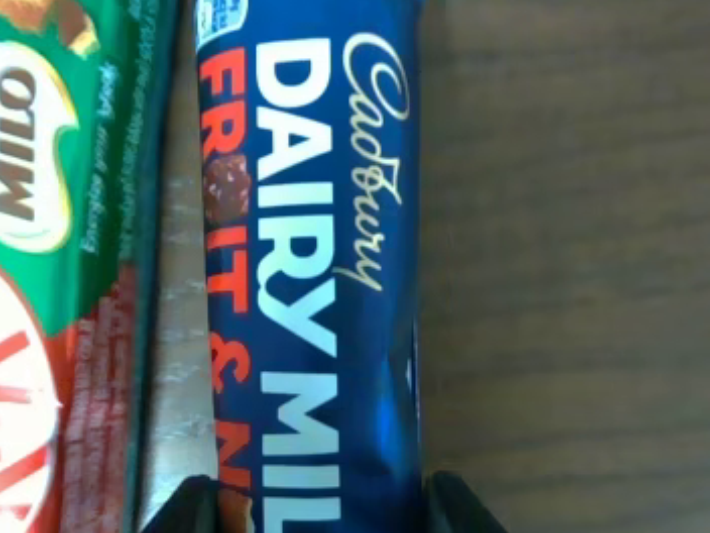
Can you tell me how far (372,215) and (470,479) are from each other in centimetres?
4.9

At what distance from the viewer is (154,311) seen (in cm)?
10.4

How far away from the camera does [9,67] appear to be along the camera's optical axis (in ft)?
0.28

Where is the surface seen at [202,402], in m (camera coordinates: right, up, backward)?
(-0.025, -0.022, -0.105)

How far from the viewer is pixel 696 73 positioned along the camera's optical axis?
103 millimetres

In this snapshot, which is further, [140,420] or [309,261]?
[140,420]

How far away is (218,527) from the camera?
0.266 feet

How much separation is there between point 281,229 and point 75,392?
0.04m

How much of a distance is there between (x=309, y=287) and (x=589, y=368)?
0.167 feet

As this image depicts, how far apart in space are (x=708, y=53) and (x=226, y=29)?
0.07 m

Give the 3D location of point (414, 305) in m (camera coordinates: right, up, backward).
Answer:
(0.007, -0.005, -0.085)

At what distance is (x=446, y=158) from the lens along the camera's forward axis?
104mm

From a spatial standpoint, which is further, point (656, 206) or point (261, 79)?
point (656, 206)

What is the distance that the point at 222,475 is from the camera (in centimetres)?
8.0

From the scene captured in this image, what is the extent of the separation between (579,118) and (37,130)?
79 mm

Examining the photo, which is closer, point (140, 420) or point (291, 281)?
point (291, 281)

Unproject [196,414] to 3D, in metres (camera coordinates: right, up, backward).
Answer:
(-0.026, -0.024, -0.104)

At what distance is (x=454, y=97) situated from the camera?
4.08 inches

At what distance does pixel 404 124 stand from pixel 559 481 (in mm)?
61

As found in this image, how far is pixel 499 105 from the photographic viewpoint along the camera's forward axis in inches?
4.07

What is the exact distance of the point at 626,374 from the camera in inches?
4.06
